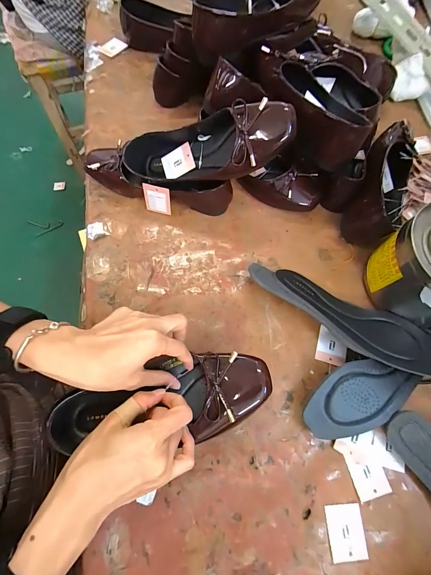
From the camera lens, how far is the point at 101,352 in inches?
10.24

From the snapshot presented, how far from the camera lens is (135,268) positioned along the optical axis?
41.2cm

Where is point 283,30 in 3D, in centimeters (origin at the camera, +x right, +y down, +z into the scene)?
(10.2, -38.6, 41.9)

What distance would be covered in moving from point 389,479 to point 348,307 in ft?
0.682

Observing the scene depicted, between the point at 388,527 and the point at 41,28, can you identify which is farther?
the point at 41,28

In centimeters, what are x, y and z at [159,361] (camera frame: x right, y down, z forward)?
(-6.5, 8.5, 32.0)

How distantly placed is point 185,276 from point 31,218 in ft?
3.773

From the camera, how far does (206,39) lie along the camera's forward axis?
0.393 meters

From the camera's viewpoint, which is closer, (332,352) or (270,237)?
(332,352)

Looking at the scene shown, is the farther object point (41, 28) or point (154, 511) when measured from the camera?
point (41, 28)

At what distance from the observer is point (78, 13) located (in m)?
0.732

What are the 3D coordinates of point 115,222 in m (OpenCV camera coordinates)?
(-0.155, -0.101, 0.432)

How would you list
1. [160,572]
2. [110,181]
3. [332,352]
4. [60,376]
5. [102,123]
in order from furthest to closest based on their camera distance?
[102,123] → [110,181] → [332,352] → [160,572] → [60,376]

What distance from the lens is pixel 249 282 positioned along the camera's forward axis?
410 mm

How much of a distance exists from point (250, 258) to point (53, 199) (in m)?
1.184

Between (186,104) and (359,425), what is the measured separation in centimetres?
57.3

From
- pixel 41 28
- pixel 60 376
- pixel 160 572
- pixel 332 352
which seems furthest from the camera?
pixel 41 28

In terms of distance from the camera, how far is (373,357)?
346 mm

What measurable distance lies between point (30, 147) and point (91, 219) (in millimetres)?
1307

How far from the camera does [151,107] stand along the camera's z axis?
0.524 meters

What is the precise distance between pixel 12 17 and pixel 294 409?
128.6cm

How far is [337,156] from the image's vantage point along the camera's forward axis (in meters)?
0.393

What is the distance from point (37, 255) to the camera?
1.209 metres
